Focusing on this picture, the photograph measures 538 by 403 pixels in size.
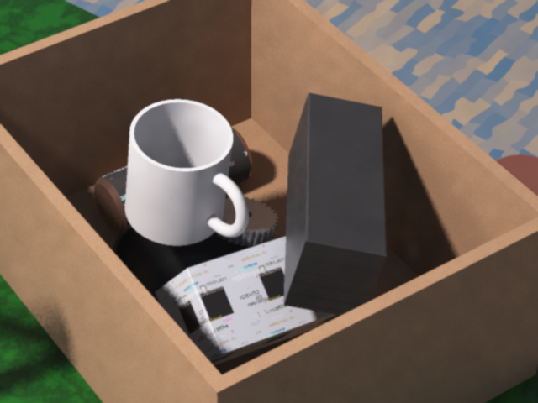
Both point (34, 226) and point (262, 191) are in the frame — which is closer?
point (34, 226)

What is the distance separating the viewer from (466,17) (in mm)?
2744

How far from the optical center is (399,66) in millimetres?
2644

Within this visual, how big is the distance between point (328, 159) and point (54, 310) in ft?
0.821

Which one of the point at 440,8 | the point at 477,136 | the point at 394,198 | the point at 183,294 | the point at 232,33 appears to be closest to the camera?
the point at 183,294

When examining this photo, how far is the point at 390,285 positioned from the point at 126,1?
1.481 m

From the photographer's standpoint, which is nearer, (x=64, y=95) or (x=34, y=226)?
(x=34, y=226)

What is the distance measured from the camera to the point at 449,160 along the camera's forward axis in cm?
128.4

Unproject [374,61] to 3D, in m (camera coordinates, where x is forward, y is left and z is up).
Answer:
(1.339, -0.085, 0.113)

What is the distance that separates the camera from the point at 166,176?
4.180 feet

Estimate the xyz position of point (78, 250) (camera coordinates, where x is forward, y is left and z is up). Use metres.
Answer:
(1.201, 0.138, -0.036)

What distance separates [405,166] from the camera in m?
1.343

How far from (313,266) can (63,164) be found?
32.6cm

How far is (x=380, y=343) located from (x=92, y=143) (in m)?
0.398

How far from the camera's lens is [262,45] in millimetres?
1472

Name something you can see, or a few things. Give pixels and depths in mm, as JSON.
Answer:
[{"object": "block", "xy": [334, 206], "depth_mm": 1217}, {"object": "box", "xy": [237, 303], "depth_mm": 1247}]

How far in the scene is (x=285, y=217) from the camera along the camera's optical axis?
1.447 m

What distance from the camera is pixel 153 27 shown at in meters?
1.407
